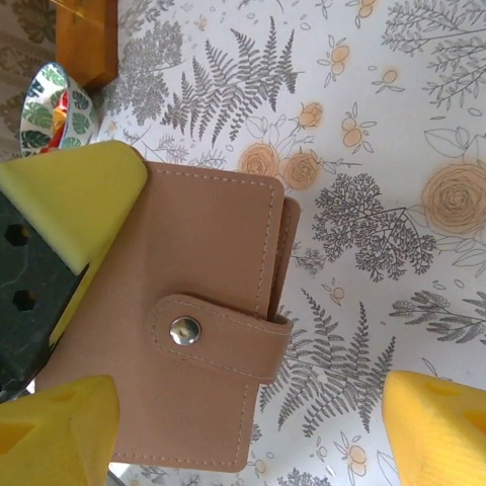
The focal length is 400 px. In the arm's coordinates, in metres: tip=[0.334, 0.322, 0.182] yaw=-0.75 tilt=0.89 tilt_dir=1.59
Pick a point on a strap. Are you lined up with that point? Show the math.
Strap: pixel (241, 344)
Going straight down, the gripper lands at: (443, 339)
Error right in the picture ≈ -0.024 m
Error up in the picture ≈ 0.008 m
Picture right, in the arm's axes = (cos(yaw), sin(yaw)) = (cos(-0.75), sin(-0.75)) = (0.732, -0.682)
Picture up, in the arm's axes = (-sin(yaw), cos(yaw)) = (0.682, 0.732)
Move = error right * picture right + error up * picture up = -0.024 * (0.732, -0.682) + 0.008 * (0.682, 0.732) = (-0.012, 0.022) m
New position = tip + move = (0.334, 0.322) + (-0.012, 0.022) = (0.322, 0.344) m
Distance to move = sqrt((-0.012)^2 + 0.022^2) = 0.025 m
Lined up (within 0.02 m)? 0.025 >= 0.02, so no
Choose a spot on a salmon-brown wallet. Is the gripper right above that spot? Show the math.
Salmon-brown wallet: pixel (198, 255)
Going straight down, the gripper lands at: (443, 339)
Error right in the picture ≈ -0.031 m
Error up in the picture ≈ 0.036 m
Picture right, in the arm's axes = (cos(yaw), sin(yaw)) = (cos(-0.75), sin(-0.75)) = (0.732, -0.682)
Picture up, in the arm's axes = (-sin(yaw), cos(yaw)) = (0.682, 0.732)
Move = error right * picture right + error up * picture up = -0.031 * (0.732, -0.682) + 0.036 * (0.682, 0.732) = (0.002, 0.047) m
New position = tip + move = (0.334, 0.322) + (0.002, 0.047) = (0.336, 0.369) m
Distance to move = sqrt(0.002^2 + 0.047^2) = 0.047 m
Lined up (within 0.02 m)? 0.047 >= 0.02, so no
